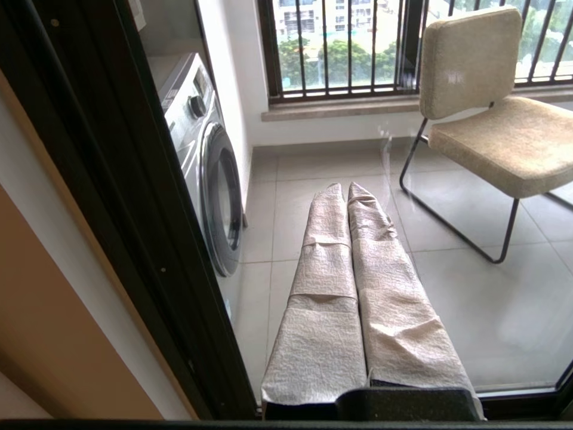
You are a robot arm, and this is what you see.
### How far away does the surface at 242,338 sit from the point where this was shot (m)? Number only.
1.38

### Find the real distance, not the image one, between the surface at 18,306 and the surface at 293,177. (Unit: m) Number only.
1.60

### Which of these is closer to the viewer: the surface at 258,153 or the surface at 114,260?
surface at 114,260

